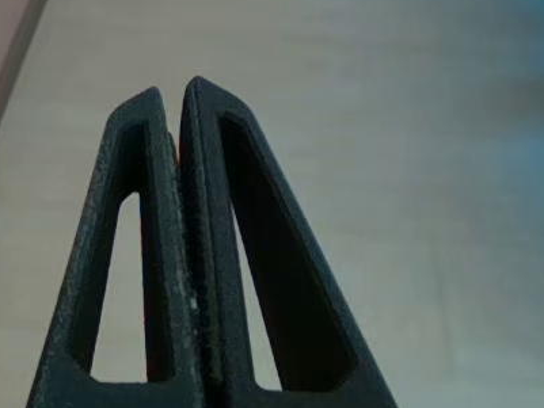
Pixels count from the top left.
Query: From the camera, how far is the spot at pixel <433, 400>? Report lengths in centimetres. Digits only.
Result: 94.0
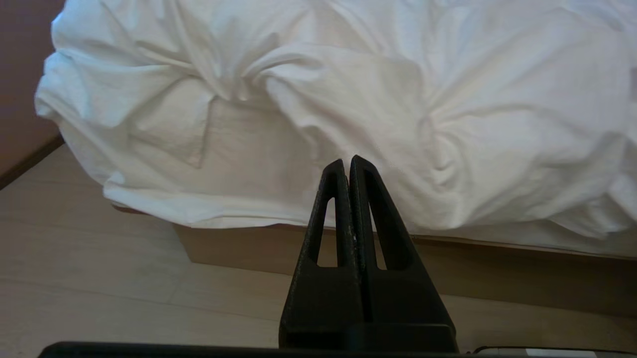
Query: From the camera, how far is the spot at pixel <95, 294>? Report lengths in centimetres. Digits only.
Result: 88.8
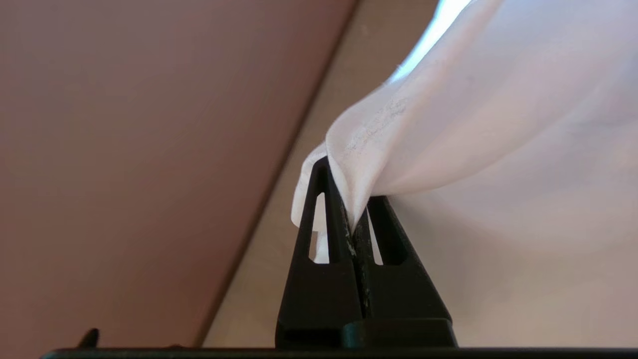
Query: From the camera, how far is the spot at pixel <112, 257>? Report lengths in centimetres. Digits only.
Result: 88.6
